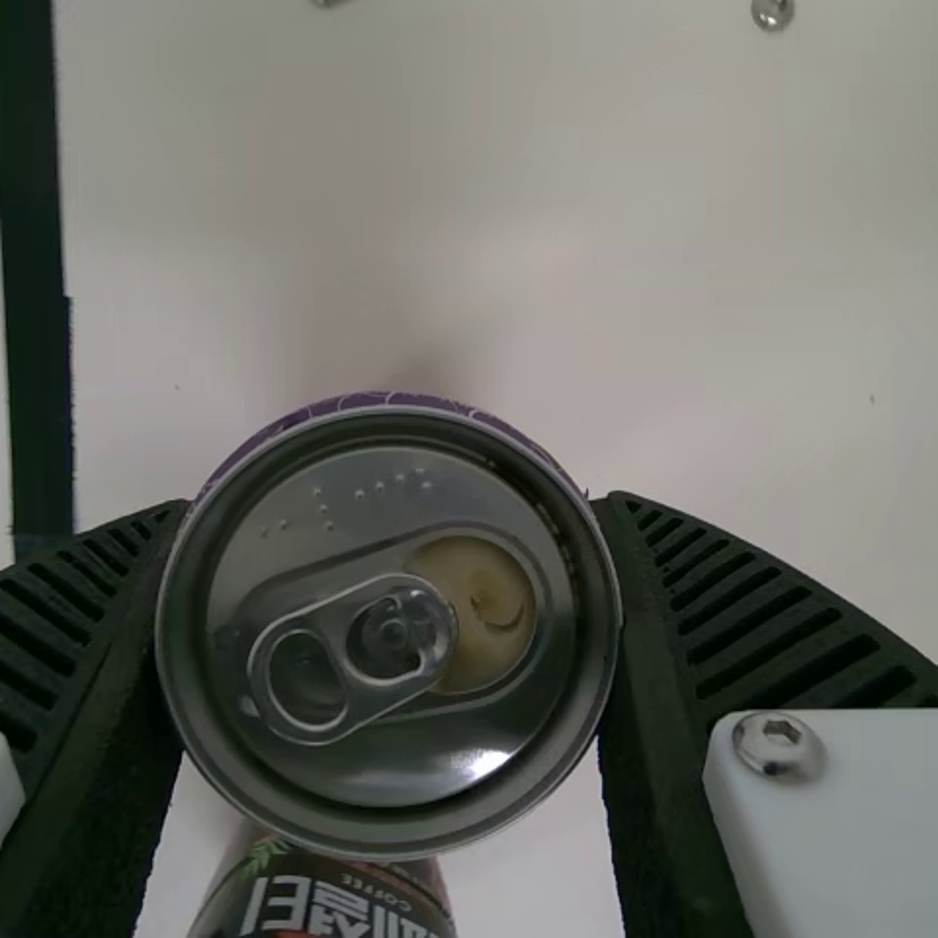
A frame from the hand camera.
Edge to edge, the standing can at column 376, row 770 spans 5.4 cm.
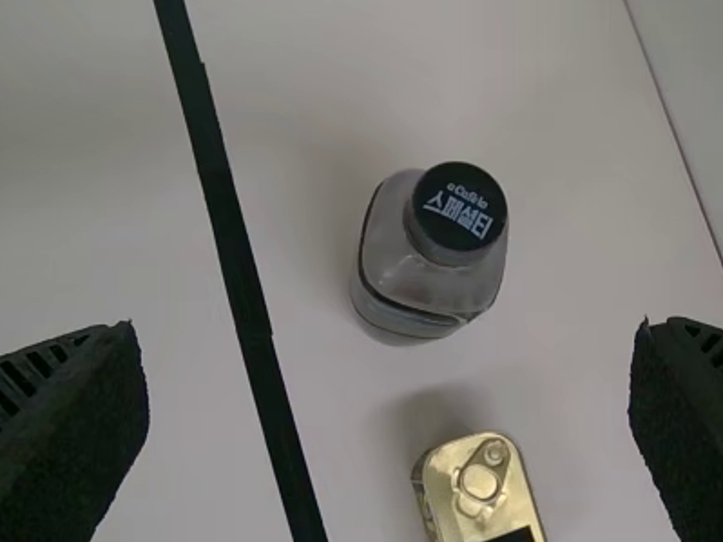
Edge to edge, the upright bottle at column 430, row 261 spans 6.5 cm.
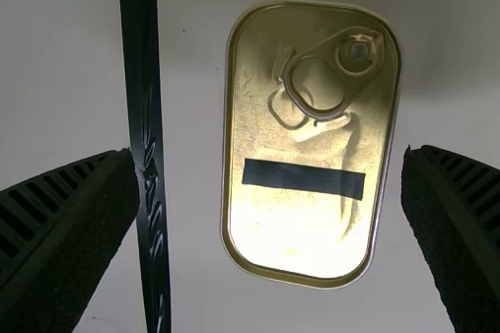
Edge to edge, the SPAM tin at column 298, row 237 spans 5.7 cm.
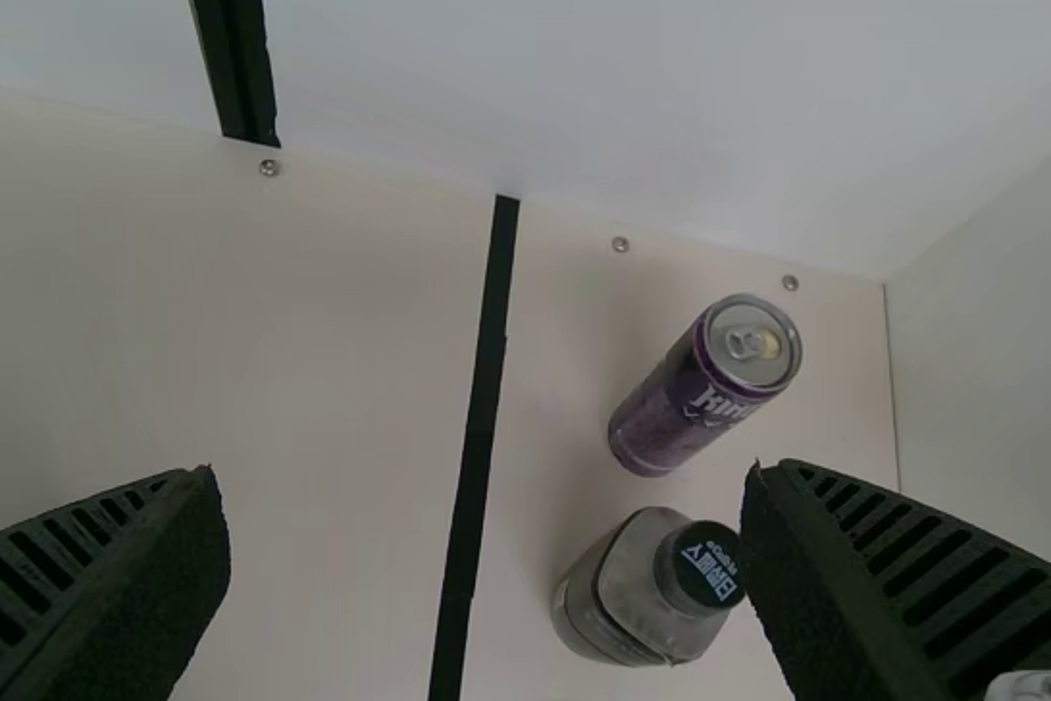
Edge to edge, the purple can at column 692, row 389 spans 5.3 cm.
